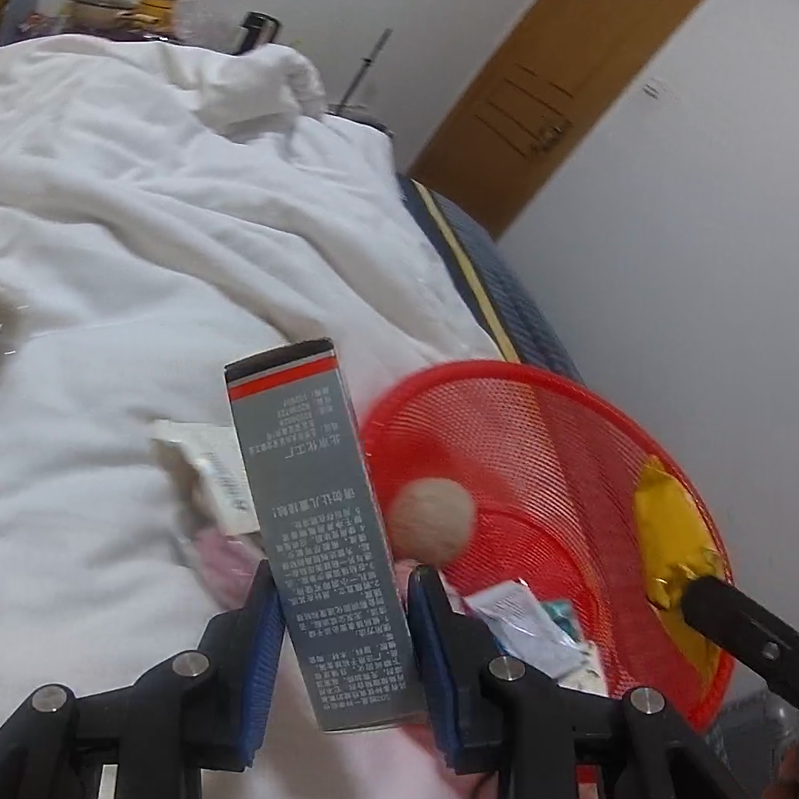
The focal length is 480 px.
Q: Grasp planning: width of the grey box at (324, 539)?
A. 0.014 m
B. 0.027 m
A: B.
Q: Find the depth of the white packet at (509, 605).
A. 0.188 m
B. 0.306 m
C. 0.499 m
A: B.
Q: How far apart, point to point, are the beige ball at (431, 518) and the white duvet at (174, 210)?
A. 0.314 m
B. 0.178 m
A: A.
